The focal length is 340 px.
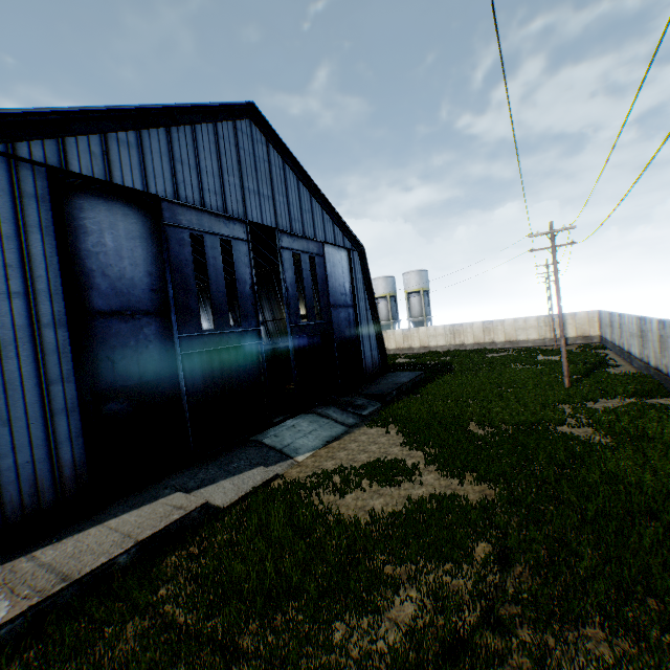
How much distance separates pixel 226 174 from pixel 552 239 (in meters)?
18.1

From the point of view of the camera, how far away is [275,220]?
19047 millimetres

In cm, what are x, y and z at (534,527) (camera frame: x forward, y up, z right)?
(765, -439, 455)

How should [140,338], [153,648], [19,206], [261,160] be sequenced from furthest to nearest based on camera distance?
[261,160], [140,338], [19,206], [153,648]

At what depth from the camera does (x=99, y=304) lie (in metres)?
11.6

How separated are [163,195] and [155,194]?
0.42 m

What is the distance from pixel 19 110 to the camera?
31.1ft

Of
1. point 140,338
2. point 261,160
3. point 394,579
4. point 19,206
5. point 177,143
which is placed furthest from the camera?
point 261,160

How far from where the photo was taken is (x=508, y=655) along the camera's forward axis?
5.24m

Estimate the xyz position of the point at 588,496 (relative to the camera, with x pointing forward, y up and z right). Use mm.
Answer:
(8719, -4210, 6607)

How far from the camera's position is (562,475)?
32.2 feet

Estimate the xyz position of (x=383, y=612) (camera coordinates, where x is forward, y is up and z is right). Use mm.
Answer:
(6199, -5143, 901)

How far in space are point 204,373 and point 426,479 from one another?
9.59 m

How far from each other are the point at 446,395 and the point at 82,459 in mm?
18207

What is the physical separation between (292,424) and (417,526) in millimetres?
9558

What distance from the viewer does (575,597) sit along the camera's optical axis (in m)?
5.66

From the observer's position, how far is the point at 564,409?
1653 cm

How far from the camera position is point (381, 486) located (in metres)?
10.9

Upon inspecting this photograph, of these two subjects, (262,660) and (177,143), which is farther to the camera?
(177,143)

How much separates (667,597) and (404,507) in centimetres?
520

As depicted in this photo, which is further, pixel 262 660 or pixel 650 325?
pixel 650 325

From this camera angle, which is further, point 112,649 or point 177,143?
point 177,143

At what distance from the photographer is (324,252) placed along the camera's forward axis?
2275 cm
